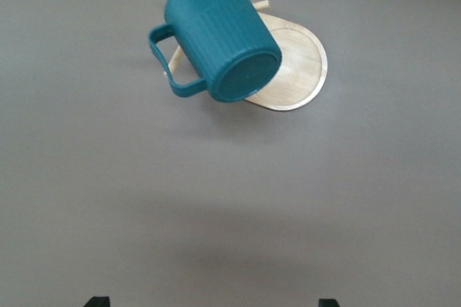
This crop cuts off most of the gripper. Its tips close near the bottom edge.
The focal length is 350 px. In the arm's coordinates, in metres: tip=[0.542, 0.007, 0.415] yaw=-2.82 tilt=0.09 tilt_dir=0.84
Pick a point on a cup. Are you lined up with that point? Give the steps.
Cup: pixel (221, 36)
Where the gripper would land: (252, 175)
Gap right in the image: about -0.011 m
Gap up in the image: about 0.157 m
Image right, in the arm's axes = (cos(yaw), sin(yaw)) = (cos(-2.82), sin(-2.82)) = (-0.949, -0.316)
Image up, in the arm's axes = (-sin(yaw), cos(yaw)) = (0.316, -0.949)
Move = gap right * image right + gap up * image up = -0.011 * (-0.949, -0.316) + 0.157 * (0.316, -0.949) = (0.060, -0.146) m
Target = tip + move = (0.542, 0.007) + (0.060, -0.146) = (0.602, -0.139) m
Length of the move = sqrt(0.060^2 + (-0.146)^2) = 0.158 m
Lined up (within 0.02 m)? 0.158 >= 0.02, so no
